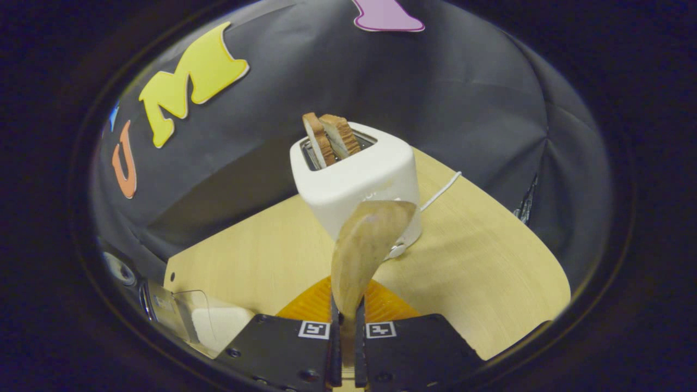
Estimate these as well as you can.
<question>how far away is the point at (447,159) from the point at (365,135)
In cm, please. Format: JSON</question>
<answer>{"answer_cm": 33.1}</answer>
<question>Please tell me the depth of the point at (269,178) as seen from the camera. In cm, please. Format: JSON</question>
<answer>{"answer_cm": 37.9}</answer>
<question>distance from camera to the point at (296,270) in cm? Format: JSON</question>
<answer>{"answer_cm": 26.8}</answer>
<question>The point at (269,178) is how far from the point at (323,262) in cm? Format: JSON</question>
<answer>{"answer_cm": 25.5}</answer>
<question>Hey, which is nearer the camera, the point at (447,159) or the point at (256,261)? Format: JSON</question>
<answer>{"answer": "point at (256,261)"}</answer>
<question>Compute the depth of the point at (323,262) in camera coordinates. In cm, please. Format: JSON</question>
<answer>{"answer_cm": 26.6}</answer>
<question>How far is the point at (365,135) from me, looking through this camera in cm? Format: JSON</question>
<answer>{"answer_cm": 20.9}</answer>
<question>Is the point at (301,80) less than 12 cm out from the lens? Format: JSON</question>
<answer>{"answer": false}</answer>
